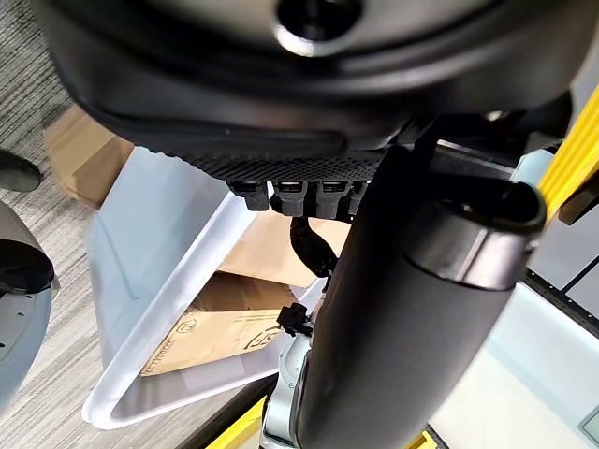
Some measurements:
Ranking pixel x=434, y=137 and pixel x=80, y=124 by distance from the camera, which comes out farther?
pixel x=80, y=124
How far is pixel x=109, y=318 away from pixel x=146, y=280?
approx. 9.1 cm
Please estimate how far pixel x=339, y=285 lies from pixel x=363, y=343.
approx. 1.7 cm
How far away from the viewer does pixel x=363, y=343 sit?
approx. 7.6 cm
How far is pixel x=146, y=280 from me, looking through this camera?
approx. 32.9 cm
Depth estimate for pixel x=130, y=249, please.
approx. 37.3 cm
